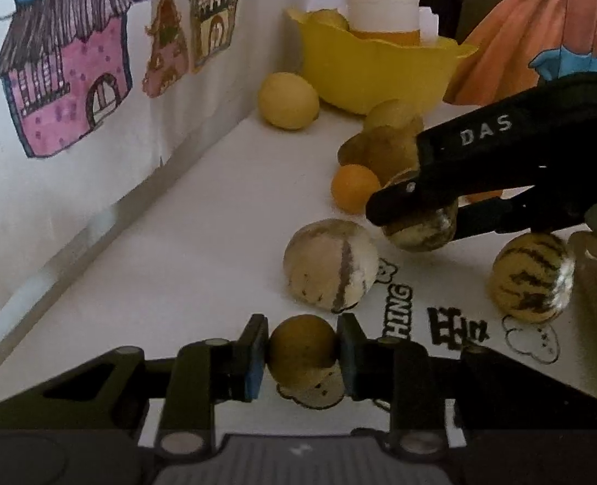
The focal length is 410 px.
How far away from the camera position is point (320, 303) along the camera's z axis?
0.20 metres

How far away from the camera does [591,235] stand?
285 mm

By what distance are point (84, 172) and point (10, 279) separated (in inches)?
2.52

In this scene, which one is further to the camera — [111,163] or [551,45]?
[551,45]

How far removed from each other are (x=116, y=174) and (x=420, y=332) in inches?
7.14

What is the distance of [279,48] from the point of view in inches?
16.78

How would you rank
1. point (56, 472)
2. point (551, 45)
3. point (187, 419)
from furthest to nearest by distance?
point (551, 45) → point (187, 419) → point (56, 472)

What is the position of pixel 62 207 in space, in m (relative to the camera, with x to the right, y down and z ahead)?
(-0.109, -0.015, 0.165)

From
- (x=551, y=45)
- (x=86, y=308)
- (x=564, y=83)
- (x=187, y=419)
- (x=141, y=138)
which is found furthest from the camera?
(x=551, y=45)

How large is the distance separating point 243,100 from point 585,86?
0.32m

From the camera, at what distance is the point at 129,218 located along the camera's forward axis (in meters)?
0.24

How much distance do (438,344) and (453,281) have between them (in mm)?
55

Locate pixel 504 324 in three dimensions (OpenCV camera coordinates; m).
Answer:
(0.122, 0.049, 0.216)

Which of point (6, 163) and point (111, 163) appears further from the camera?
point (111, 163)

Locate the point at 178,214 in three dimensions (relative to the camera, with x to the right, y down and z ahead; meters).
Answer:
(-0.078, -0.018, 0.256)

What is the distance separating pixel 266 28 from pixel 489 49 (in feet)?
1.67

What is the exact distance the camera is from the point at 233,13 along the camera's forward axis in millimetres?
286

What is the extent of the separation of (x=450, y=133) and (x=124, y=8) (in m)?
0.16

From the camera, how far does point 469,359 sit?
9.0cm

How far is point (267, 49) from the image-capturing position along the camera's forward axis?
1.296ft

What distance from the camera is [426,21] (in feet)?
1.40

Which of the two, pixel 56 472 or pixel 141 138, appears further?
pixel 141 138

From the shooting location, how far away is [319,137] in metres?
0.38
